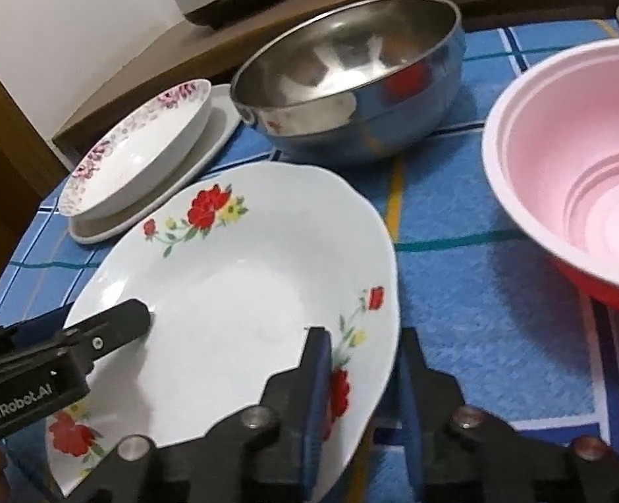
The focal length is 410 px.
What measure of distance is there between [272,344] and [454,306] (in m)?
0.071

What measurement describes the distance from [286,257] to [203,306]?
4.8cm

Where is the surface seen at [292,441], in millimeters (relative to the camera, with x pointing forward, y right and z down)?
(77, -4, 39)

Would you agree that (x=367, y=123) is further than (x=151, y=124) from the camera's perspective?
No

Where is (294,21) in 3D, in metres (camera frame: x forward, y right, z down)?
(0.319, -0.018, -0.205)

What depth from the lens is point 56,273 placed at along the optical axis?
0.299m

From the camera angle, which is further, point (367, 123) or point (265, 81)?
point (265, 81)

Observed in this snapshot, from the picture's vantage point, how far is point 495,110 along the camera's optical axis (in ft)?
0.391

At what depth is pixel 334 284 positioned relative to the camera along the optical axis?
148 millimetres

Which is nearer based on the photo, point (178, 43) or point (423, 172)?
point (423, 172)

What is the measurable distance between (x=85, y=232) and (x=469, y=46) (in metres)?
0.330

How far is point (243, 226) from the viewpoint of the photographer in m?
0.193

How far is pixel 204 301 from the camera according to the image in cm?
18.8

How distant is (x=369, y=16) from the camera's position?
217mm

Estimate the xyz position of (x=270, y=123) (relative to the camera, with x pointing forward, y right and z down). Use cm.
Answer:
(17.6, -1.9, -5.7)

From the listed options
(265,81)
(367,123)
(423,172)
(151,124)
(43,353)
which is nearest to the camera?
(43,353)

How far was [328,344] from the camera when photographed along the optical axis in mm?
115

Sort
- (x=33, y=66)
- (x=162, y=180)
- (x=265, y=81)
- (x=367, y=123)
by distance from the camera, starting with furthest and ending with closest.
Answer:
1. (x=33, y=66)
2. (x=162, y=180)
3. (x=265, y=81)
4. (x=367, y=123)

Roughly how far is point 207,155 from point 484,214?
195mm

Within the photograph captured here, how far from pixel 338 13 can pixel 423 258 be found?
0.560 ft

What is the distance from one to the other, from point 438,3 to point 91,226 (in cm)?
29.7

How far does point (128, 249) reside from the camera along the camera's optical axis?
0.208 meters

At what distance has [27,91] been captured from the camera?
1.521ft
